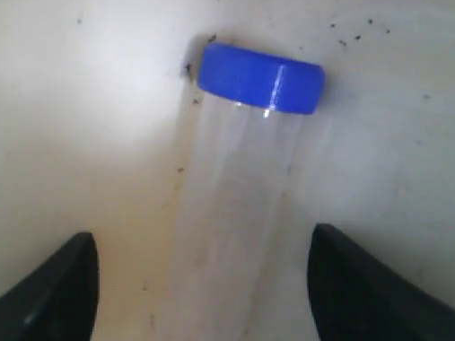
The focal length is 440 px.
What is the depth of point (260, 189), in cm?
13.3
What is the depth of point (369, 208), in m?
0.115
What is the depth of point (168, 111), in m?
0.128
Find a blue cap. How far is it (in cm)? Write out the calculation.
Location: (253, 78)
Endpoints: (200, 66), (320, 93)
Span in pixels = sqrt((320 - 200)^2 + (93 - 66)^2) = 123 px
Physical span: about 3.3 cm
Depth = focal length * physical span / span in pixels = 440 * 3.3 / 123 = 11.8 cm
